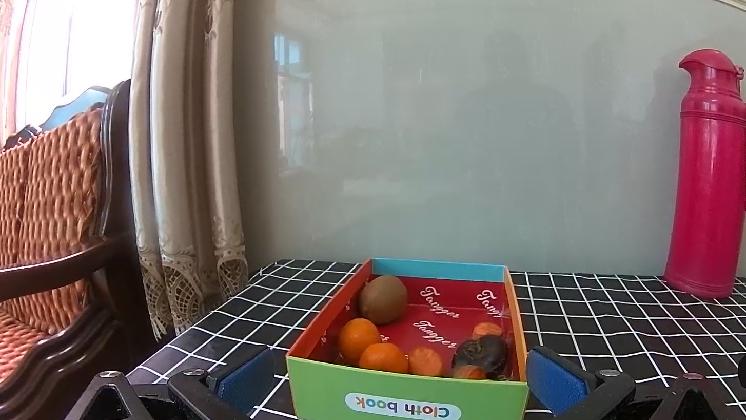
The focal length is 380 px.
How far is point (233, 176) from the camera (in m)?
0.636
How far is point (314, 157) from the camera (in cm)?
66.2
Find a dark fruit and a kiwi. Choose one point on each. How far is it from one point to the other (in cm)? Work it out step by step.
Dark fruit: at (485, 352), depth ≈ 31.3 cm
Kiwi: at (383, 299), depth ≈ 41.2 cm
Gap across the image ≈ 9.8 cm
Depth gap = 41.2 − 31.3 = 9.9 cm
Total distance = √(gap across the image² + depth gap²) = √(9.8² + 9.9²) = 13.9 cm
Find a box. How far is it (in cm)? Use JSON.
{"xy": [448, 297], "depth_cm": 46.6}
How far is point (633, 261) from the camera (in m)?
0.583
